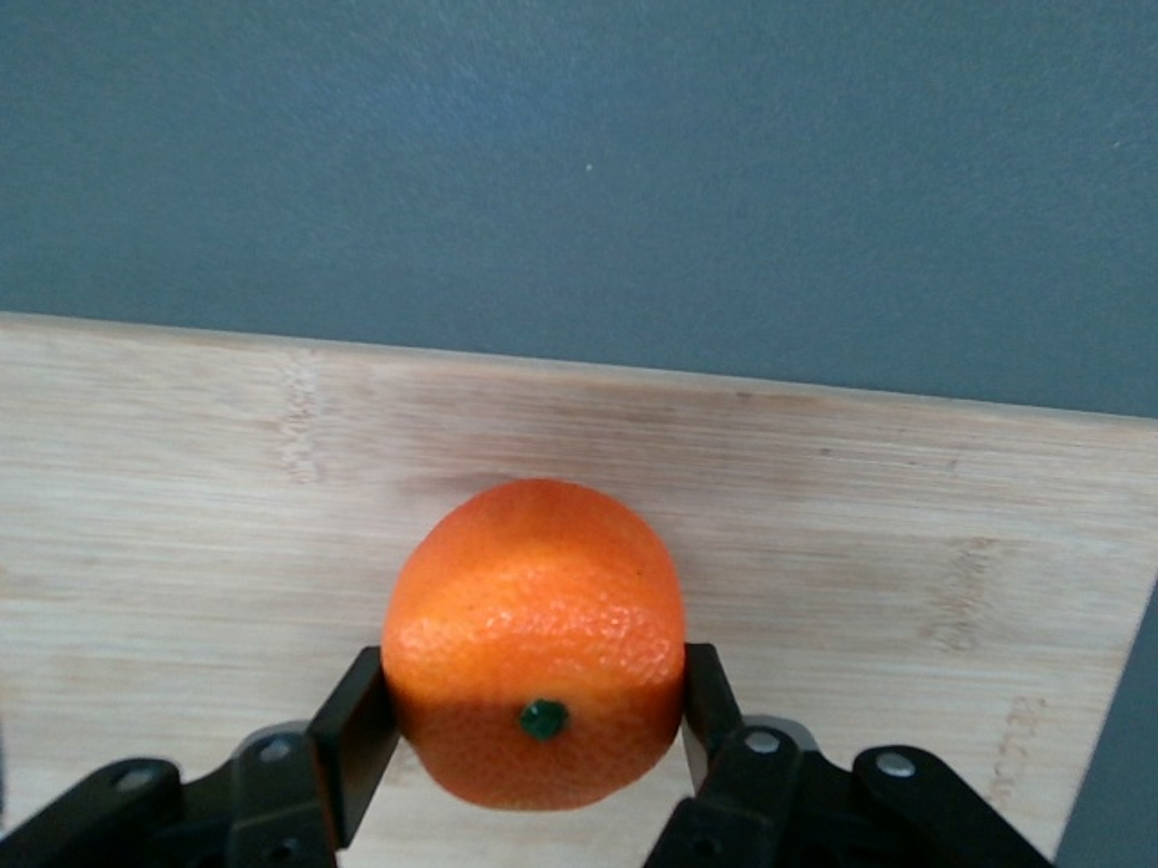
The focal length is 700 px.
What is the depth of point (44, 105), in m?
0.165
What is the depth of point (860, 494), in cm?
18.7
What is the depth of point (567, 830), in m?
0.216
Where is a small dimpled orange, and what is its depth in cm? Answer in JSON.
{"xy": [536, 637], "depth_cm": 12.9}
